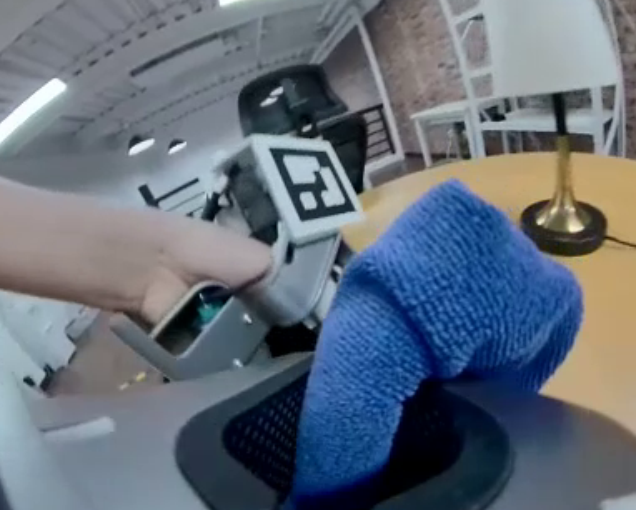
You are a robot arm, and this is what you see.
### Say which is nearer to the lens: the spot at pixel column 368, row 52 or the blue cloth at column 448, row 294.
blue cloth at column 448, row 294

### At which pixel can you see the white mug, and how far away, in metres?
no white mug in this image

